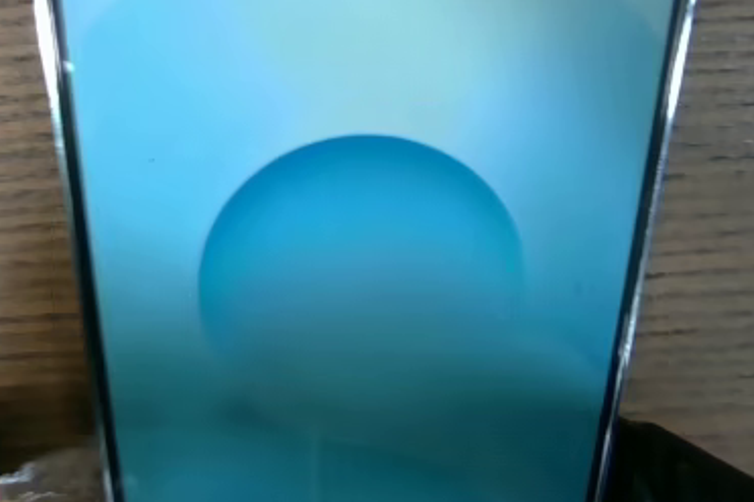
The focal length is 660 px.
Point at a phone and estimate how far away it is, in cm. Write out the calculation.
Position in the image: (362, 66)
Edge pixels: (74, 233), (647, 233)
Size in pixels = 647 - 74 = 573 px
Real size ≈ 6.9 cm
Depth = focal length · real size / size in pixels = 660 · 6.9 / 573 = 7.9 cm
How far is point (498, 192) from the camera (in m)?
0.078
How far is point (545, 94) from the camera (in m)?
0.074
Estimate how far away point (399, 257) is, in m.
0.080
